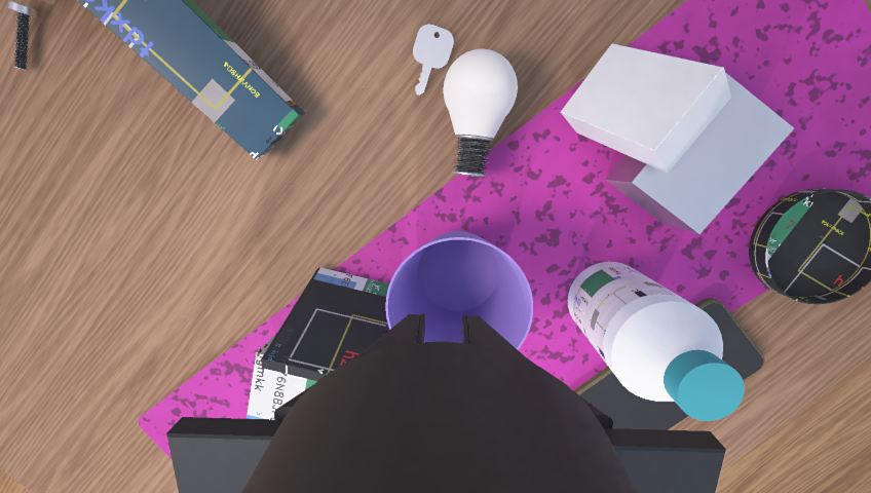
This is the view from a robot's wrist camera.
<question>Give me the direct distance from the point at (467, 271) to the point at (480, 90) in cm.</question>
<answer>13.3 cm</answer>
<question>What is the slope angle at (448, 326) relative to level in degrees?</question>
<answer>82°</answer>
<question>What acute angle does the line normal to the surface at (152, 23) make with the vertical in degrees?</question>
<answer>14°</answer>
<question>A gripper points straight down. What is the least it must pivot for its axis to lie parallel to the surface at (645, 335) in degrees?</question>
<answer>34°</answer>
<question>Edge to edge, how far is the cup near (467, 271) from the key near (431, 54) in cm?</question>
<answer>10.2 cm</answer>
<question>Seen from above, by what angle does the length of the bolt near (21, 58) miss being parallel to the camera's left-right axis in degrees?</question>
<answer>74°</answer>
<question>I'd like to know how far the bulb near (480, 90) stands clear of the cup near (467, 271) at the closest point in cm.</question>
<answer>3.8 cm</answer>
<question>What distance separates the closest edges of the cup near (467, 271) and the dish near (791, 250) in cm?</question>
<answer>18.3 cm</answer>
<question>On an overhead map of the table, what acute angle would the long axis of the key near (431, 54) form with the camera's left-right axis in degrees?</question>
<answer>71°</answer>
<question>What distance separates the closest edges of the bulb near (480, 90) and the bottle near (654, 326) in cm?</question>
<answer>10.6 cm</answer>
